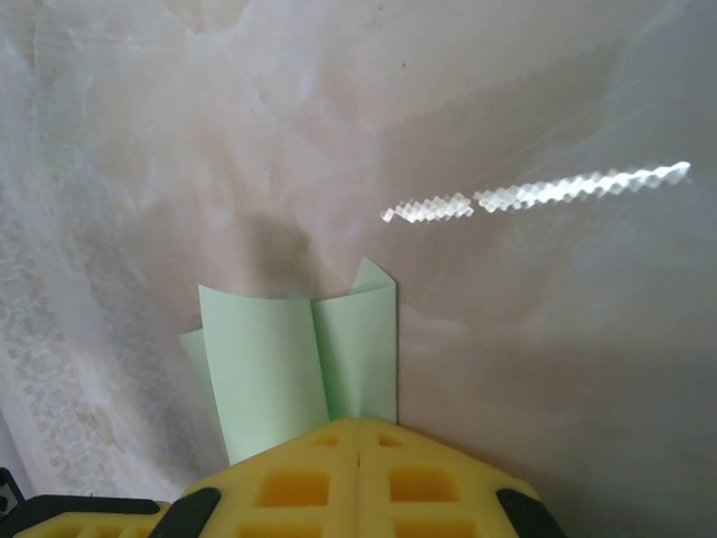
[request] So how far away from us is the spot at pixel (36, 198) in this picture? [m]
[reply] 0.20 metres
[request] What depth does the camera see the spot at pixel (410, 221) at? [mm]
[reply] 71 millimetres
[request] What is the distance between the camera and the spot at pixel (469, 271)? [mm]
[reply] 67 millimetres
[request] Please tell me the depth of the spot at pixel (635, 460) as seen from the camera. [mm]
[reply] 59 millimetres
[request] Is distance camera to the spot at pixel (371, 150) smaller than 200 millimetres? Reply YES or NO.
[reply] YES
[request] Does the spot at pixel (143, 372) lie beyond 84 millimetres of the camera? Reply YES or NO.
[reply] YES
